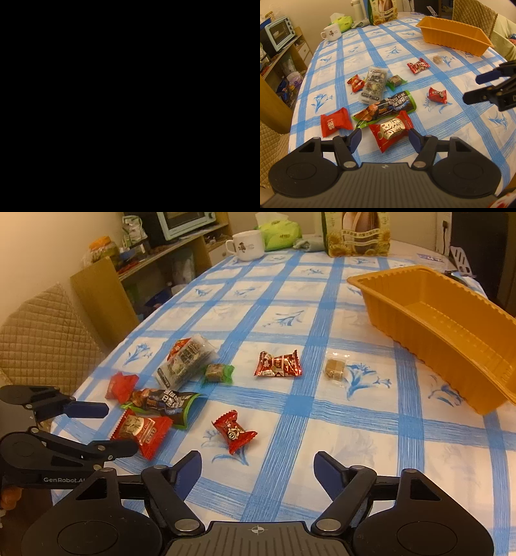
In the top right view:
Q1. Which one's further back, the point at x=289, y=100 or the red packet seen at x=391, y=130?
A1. point at x=289, y=100

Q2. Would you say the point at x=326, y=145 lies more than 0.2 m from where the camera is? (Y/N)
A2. N

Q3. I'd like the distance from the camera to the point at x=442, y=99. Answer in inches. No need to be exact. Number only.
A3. 8

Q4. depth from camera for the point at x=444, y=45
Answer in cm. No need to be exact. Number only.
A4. 34

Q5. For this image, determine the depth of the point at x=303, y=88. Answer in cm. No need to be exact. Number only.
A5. 32

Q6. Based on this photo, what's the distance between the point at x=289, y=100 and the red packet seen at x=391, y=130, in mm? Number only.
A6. 894

